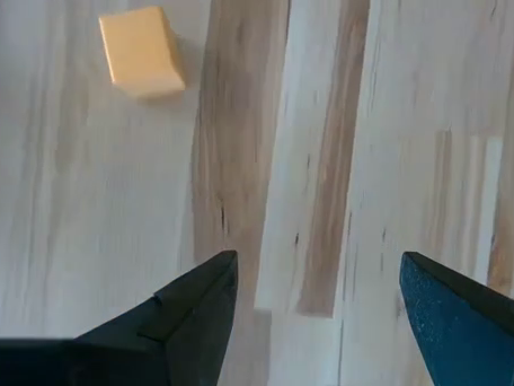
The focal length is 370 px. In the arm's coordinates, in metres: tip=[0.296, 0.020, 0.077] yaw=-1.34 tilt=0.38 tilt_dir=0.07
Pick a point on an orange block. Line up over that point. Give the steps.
Orange block: pixel (141, 66)
Where the gripper would land: (301, 246)
Gap right in the picture ≈ -0.075 m
Gap up in the picture ≈ 0.086 m
Picture right, in the arm's axes = (cos(yaw), sin(yaw)) = (cos(-1.34), sin(-1.34)) = (0.229, -0.973)
Picture up, in the arm's axes = (-sin(yaw), cos(yaw)) = (0.973, 0.229)
Move = gap right × picture right + gap up × picture up = -0.075 × (0.229, -0.973) + 0.086 × (0.973, 0.229) = (0.067, 0.093) m
New position = tip + move = (0.296, 0.020) + (0.067, 0.093) = (0.363, 0.113) m
Distance to move = √(0.067² + 0.093²) = 0.115 m
Lined up to begin with (within 0.02 m)? 0.115 ≥ 0.02, so no
